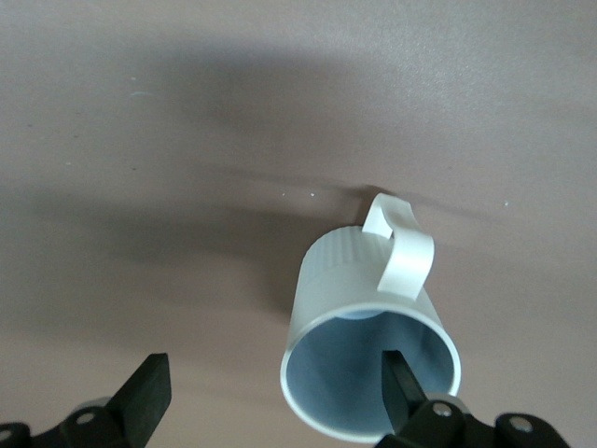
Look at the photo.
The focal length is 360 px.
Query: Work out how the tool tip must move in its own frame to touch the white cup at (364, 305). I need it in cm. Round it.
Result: right: 4 cm / up: 3 cm / back: 1 cm
